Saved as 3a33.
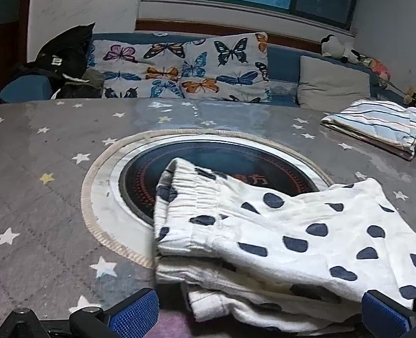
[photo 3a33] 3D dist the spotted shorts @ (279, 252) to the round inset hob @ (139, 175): 217mm.
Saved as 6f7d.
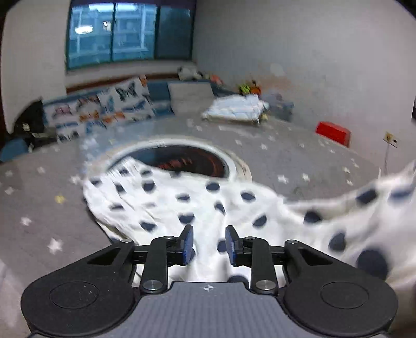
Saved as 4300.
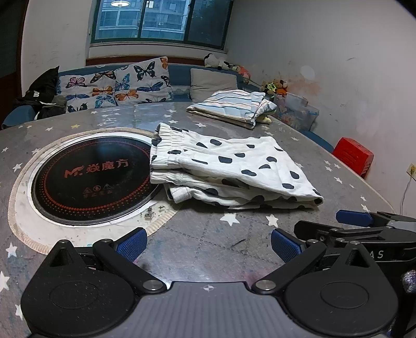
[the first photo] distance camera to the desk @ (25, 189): 312mm.
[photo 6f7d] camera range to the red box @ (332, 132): 1349mm.
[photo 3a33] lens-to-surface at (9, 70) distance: 1972mm.
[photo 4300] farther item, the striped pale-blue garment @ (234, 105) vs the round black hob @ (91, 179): The striped pale-blue garment.
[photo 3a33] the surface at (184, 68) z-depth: 1886mm.
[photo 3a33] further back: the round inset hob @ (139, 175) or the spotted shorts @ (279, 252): The round inset hob.
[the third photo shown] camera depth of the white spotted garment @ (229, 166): 248mm.
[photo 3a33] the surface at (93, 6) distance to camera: 1840mm.
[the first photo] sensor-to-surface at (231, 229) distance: 209mm.
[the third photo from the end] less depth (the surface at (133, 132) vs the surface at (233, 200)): The surface at (233, 200).
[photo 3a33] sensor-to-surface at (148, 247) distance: 258mm.
